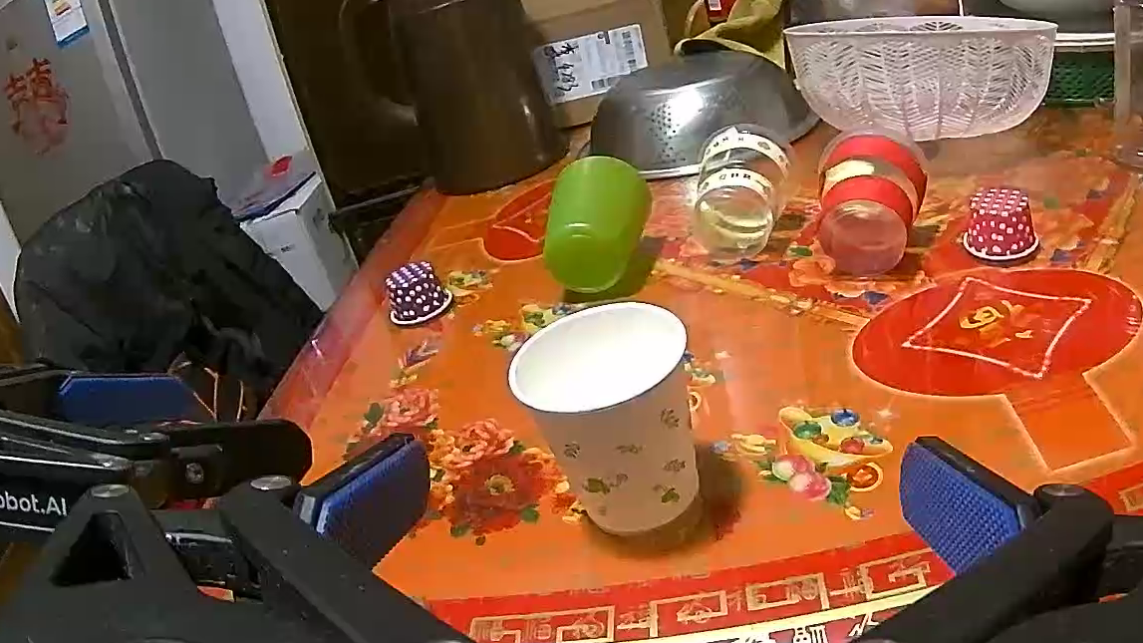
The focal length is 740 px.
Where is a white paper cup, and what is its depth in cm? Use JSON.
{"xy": [601, 380], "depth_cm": 27.7}
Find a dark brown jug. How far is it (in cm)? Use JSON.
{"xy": [462, 33], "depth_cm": 71.5}
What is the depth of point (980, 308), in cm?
39.4
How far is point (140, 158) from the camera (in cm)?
125.7
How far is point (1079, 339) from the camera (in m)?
0.348
